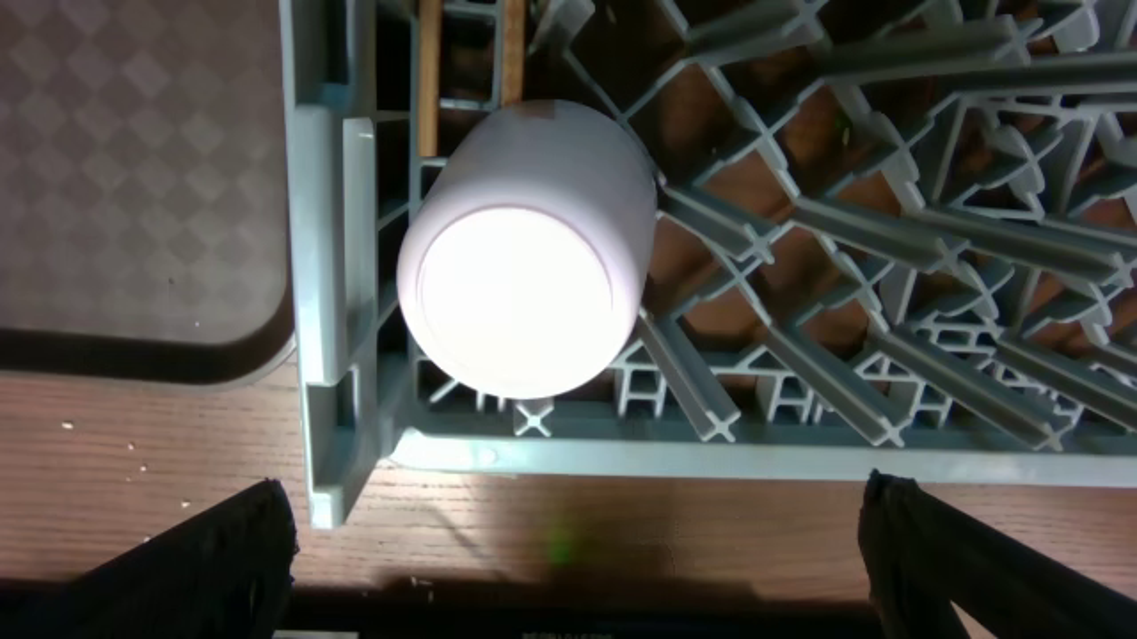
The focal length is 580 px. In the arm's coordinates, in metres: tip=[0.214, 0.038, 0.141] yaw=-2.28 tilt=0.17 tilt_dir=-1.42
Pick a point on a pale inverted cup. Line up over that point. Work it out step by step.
Pale inverted cup: pixel (519, 251)
Spot straight below the gripper: (541, 399)
Gap right in the image ≈ -0.005 m
Gap up in the image ≈ 0.038 m
Image right, in the arm's axes = (cos(yaw), sin(yaw)) = (cos(-2.28), sin(-2.28)) = (-0.651, -0.759)
Image up, in the arm's axes = (-sin(yaw), cos(yaw)) = (0.759, -0.651)
Move = gap right × image right + gap up × image up = -0.005 × (-0.651, -0.759) + 0.038 × (0.759, -0.651) = (0.032, -0.021) m
Goal = tip + move = (0.214, 0.038) + (0.032, -0.021) = (0.246, 0.017) m
Length of the move = √(0.032² + (-0.021)²) = 0.038 m
Lined up already (within 0.02 m)? 0.038 ≥ 0.02, so no
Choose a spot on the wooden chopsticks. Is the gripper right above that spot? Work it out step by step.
Wooden chopsticks: pixel (429, 73)
Spot straight below the gripper: (541, 399)
Gap right in the image ≈ -0.031 m
Gap up in the image ≈ 0.081 m
Image right, in the arm's axes = (cos(yaw), sin(yaw)) = (cos(-2.28), sin(-2.28)) = (-0.651, -0.759)
Image up, in the arm's axes = (-sin(yaw), cos(yaw)) = (0.759, -0.651)
Move = gap right × image right + gap up × image up = -0.031 × (-0.651, -0.759) + 0.081 × (0.759, -0.651) = (0.082, -0.029) m
Goal = tip + move = (0.214, 0.038) + (0.082, -0.029) = (0.296, 0.009) m
Length of the move = √(0.082² + (-0.029)²) = 0.087 m
Lined up (within 0.02 m)? 0.087 ≥ 0.02, so no
